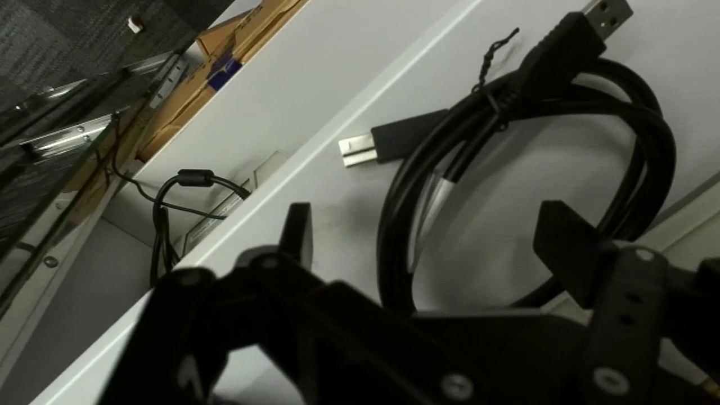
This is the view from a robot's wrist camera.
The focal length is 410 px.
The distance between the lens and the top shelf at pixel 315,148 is 17.8 centimeters.
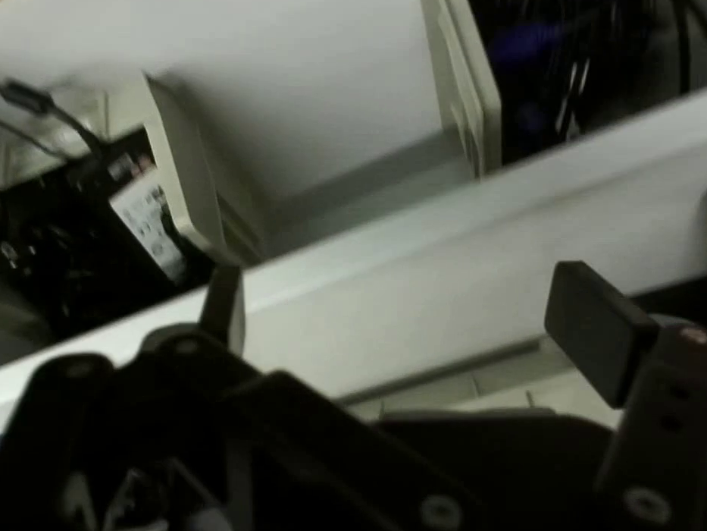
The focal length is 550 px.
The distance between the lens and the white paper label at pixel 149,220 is 42.1 centimeters.
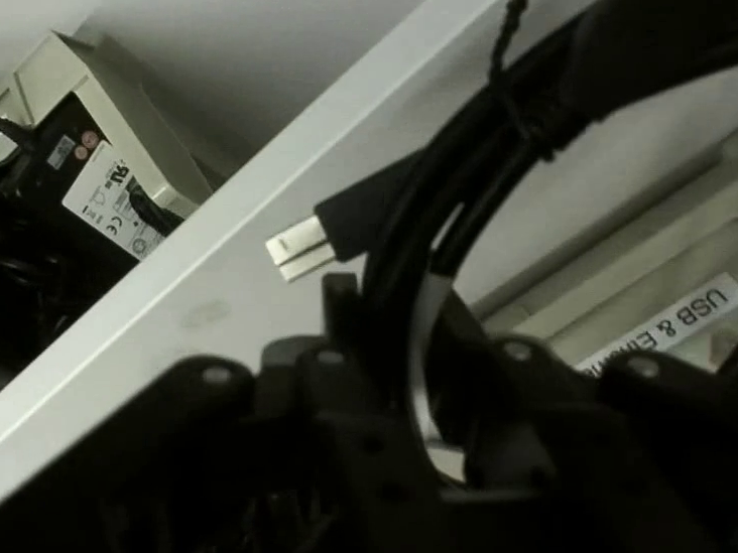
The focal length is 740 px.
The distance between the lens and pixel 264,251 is 24.9 centimeters.
